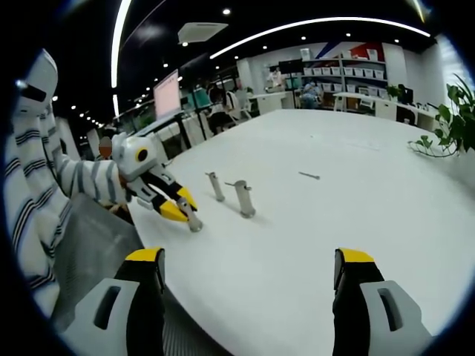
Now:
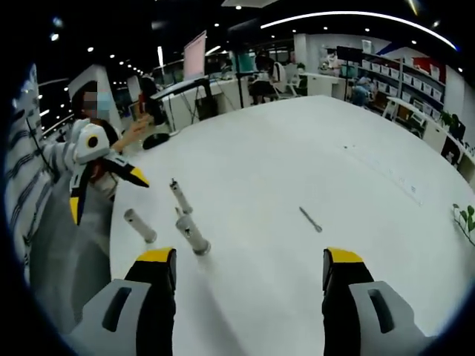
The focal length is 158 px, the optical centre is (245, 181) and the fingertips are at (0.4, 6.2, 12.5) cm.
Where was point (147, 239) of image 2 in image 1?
[192, 228]
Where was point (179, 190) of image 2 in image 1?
[215, 179]
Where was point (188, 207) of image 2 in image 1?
[221, 196]
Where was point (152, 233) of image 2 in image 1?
[198, 223]
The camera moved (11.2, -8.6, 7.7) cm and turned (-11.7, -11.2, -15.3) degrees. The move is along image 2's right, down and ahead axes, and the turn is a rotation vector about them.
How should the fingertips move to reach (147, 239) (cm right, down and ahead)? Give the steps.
Same point in image 1: (192, 228)
Lens distortion: too large to triangulate
Estimated depth ≈ 20.6 cm
Right of the camera ≈ -15.8 cm
Down from the camera ≈ 9.5 cm
Offset = (right, down, depth) - fingertips = (-15.8, 9.5, 20.6) - (0.4, 6.2, 12.5) = (-16.2, 3.3, 8.1) cm
Between the fingers? no
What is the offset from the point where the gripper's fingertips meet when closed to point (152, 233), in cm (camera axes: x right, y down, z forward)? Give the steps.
Same point in image 1: (198, 223)
Lens distortion: too large to triangulate
Estimated depth ≈ 21.2 cm
Right of the camera ≈ -14.9 cm
Down from the camera ≈ 8.5 cm
Offset = (right, down, depth) - fingertips = (-14.9, 8.5, 21.2) - (0.4, 6.2, 12.5) = (-15.3, 2.3, 8.7) cm
Between the fingers? no
